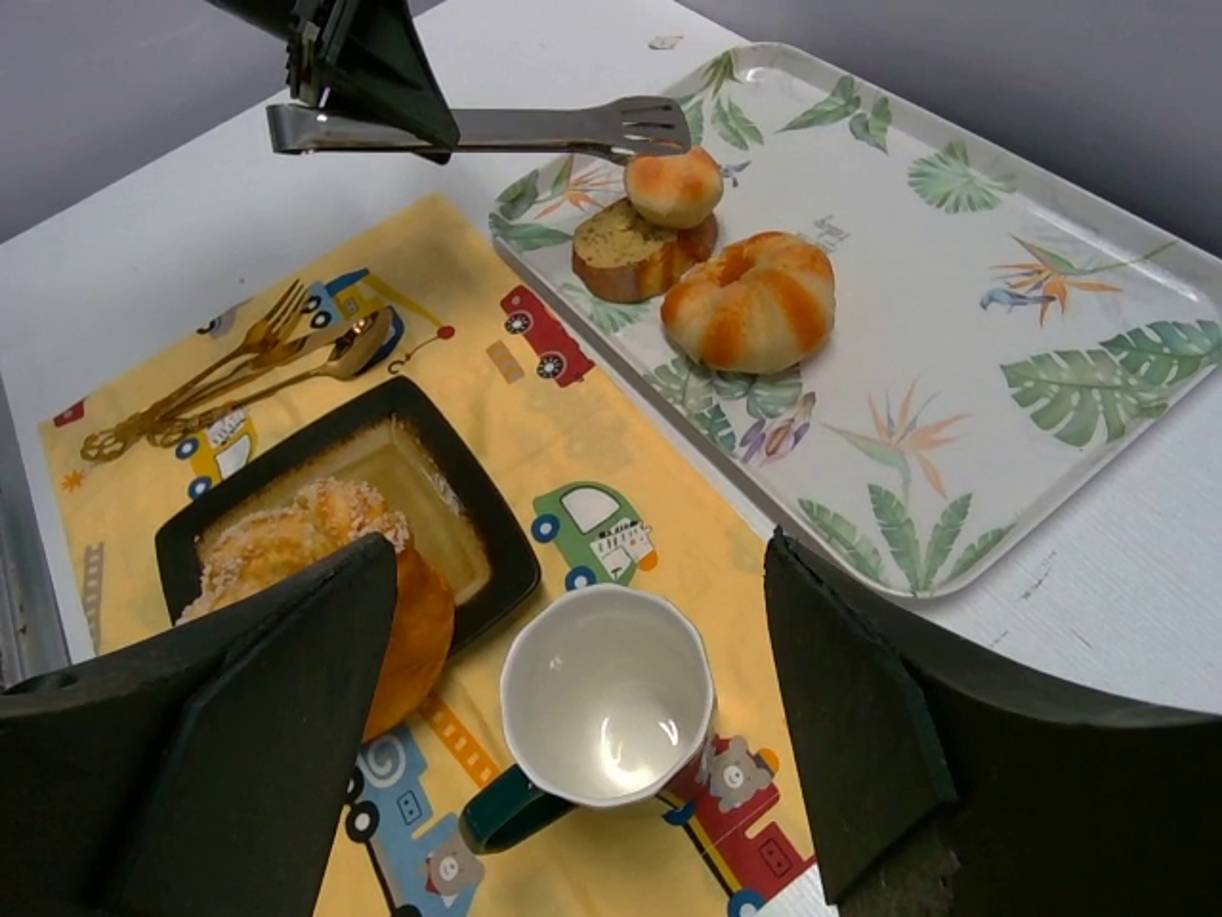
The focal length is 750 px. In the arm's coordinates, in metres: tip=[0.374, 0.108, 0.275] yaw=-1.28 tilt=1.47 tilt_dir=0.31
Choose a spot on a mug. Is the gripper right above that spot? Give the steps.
Mug: pixel (608, 698)
Where the gripper would land: (679, 792)
Offset right in the image ~ -0.031 m
Offset up in the image ~ 0.040 m
Image right, in the arm's axes = (cos(yaw), sin(yaw)) = (cos(-1.28), sin(-1.28)) = (0.287, -0.958)
Image up, in the arm's axes = (-sin(yaw), cos(yaw)) = (0.958, 0.287)
Move = offset right * image right + offset up * image up = -0.031 * (0.287, -0.958) + 0.040 * (0.958, 0.287) = (0.029, 0.041) m
Goal = tip + move = (0.374, 0.108) + (0.029, 0.041) = (0.403, 0.149) m
Distance to move = sqrt(0.029**2 + 0.041**2) = 0.050 m
Lined up (within 0.02 m)? 0.050 >= 0.02, so no
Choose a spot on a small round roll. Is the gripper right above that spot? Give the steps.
Small round roll: pixel (676, 190)
Where the gripper would land: (679, 792)
Offset right in the image ~ 0.019 m
Offset up in the image ~ 0.357 m
Image right, in the arm's axes = (cos(yaw), sin(yaw)) = (cos(-1.28), sin(-1.28)) = (0.287, -0.958)
Image up, in the arm's axes = (-sin(yaw), cos(yaw)) = (0.958, 0.287)
Move = offset right * image right + offset up * image up = 0.019 * (0.287, -0.958) + 0.357 * (0.958, 0.287) = (0.347, 0.084) m
Goal = tip + move = (0.374, 0.108) + (0.347, 0.084) = (0.721, 0.192) m
Distance to move = sqrt(0.347**2 + 0.084**2) = 0.357 m
Lined up (within 0.02 m)? 0.357 >= 0.02, so no
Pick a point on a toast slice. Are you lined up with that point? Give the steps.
Toast slice: pixel (631, 258)
Where the gripper would land: (679, 792)
Offset right in the image ~ -0.017 m
Offset up in the image ~ 0.334 m
Image right, in the arm's axes = (cos(yaw), sin(yaw)) = (cos(-1.28), sin(-1.28)) = (0.287, -0.958)
Image up, in the arm's axes = (-sin(yaw), cos(yaw)) = (0.958, 0.287)
Move = offset right * image right + offset up * image up = -0.017 * (0.287, -0.958) + 0.334 * (0.958, 0.287) = (0.315, 0.112) m
Goal = tip + move = (0.374, 0.108) + (0.315, 0.112) = (0.689, 0.220) m
Distance to move = sqrt(0.315**2 + 0.112**2) = 0.334 m
Lined up (within 0.02 m)? 0.334 >= 0.02, so no
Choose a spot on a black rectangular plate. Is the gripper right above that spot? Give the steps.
Black rectangular plate: pixel (396, 400)
Where the gripper would land: (679, 792)
Offset right in the image ~ -0.175 m
Offset up in the image ~ 0.240 m
Image right, in the arm's axes = (cos(yaw), sin(yaw)) = (cos(-1.28), sin(-1.28)) = (0.287, -0.958)
Image up, in the arm's axes = (-sin(yaw), cos(yaw)) = (0.958, 0.287)
Move = offset right * image right + offset up * image up = -0.175 * (0.287, -0.958) + 0.240 * (0.958, 0.287) = (0.180, 0.237) m
Goal = tip + move = (0.374, 0.108) + (0.180, 0.237) = (0.554, 0.345) m
Distance to move = sqrt(0.180**2 + 0.237**2) = 0.298 m
Lined up (within 0.02 m)? 0.298 >= 0.02, so no
